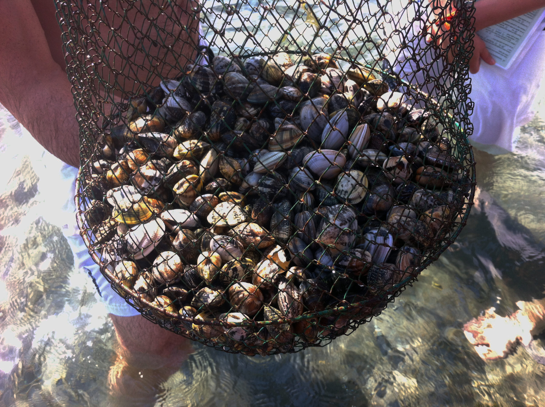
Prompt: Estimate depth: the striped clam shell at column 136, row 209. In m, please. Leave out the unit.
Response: 0.345

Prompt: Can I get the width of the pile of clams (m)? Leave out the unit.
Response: 0.297

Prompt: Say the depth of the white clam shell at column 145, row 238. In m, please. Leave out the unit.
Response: 0.338

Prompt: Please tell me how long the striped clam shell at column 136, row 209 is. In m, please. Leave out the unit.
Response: 0.041

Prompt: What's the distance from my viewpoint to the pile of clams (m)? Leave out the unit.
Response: 0.340

